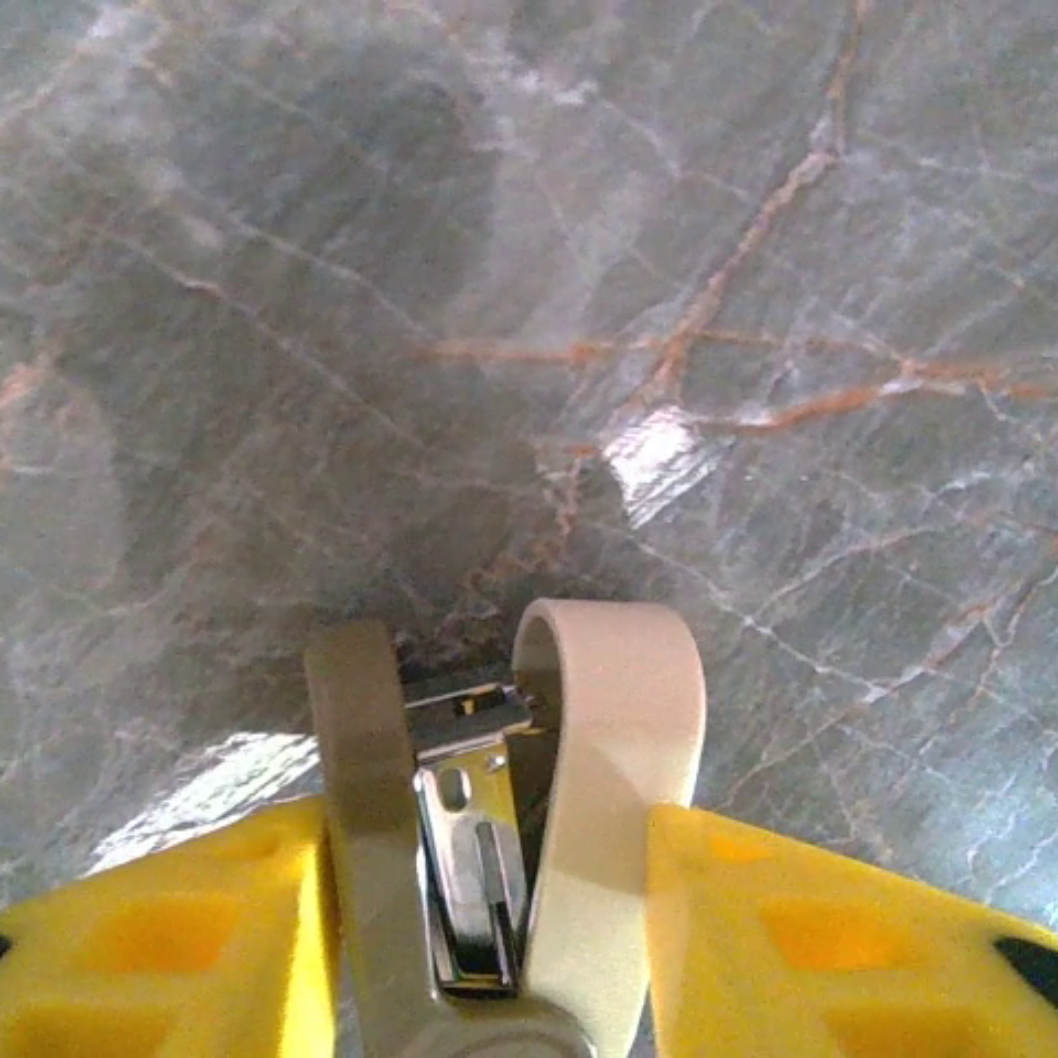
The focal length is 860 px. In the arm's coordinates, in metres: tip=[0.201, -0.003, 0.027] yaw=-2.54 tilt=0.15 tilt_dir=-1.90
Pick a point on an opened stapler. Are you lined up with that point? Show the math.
Opened stapler: at (477, 862)
Spot straight below the gripper: (499, 845)
Error right in the picture ≈ -0.002 m
Error up in the picture ≈ 0.000 m
Picture right, in the arm's axes = (cos(yaw), sin(yaw)) = (cos(-2.54), sin(-2.54)) = (-0.824, -0.566)
Picture up, in the arm's axes = (-sin(yaw), cos(yaw)) = (0.566, -0.824)
Move = error right × picture right + error up × picture up = -0.002 × (-0.824, -0.566) + 0.000 × (0.566, -0.824) = (0.002, 0.001) m
Goal = tip + move = (0.201, -0.003) + (0.002, 0.001) = (0.203, -0.002) m
Length of the move = √(0.002² + 0.001²) = 0.002 m
Lined up (within 0.02 m)? 0.002 < 0.02, so yes
